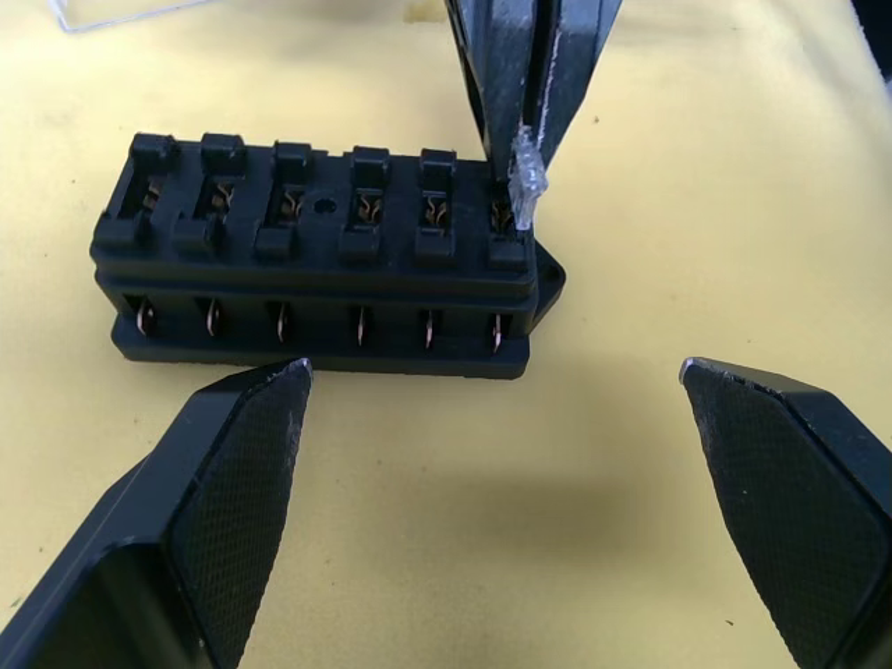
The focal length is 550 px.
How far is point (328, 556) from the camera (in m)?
0.10
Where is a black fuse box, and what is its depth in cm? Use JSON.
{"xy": [367, 258], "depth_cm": 10.6}
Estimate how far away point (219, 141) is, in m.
0.12
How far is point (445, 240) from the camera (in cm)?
10.7
